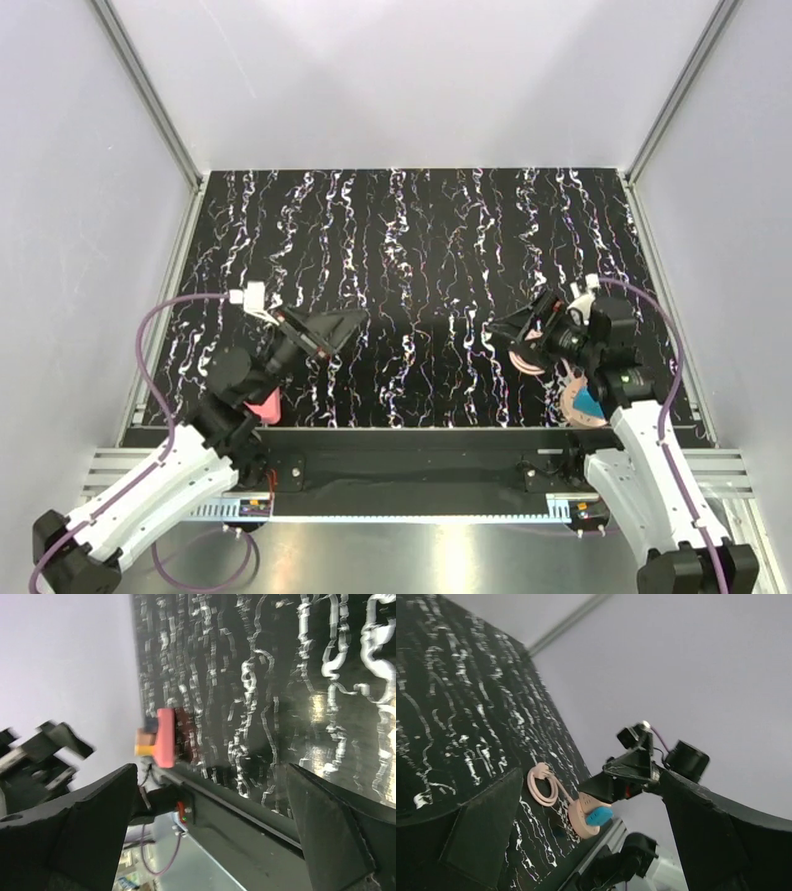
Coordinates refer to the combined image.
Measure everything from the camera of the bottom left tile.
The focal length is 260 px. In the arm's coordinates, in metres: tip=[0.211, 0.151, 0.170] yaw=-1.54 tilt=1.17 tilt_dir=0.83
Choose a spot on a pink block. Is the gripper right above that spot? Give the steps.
Pink block: pixel (165, 739)
Where the gripper would land: (366, 740)
Error right in the image ≈ -0.423 m
Error up in the image ≈ -0.062 m
Image right, in the arm's axes = (cos(yaw), sin(yaw)) = (cos(-1.54), sin(-1.54)) = (0.031, -1.000)
Image up, in the arm's axes = (-sin(yaw), cos(yaw)) = (1.000, 0.031)
Move = error right × image right + error up × image up = -0.423 × (0.031, -1.000) + (-0.062) × (1.000, 0.031) = (-0.075, 0.421) m
Goal = tip + move = (0.211, 0.151) + (-0.075, 0.421) = (0.136, 0.572) m
Distance to move = √((-0.075)² + 0.421²) = 0.428 m
Lined up (within 0.02 m)? 0.428 ≥ 0.02, so no
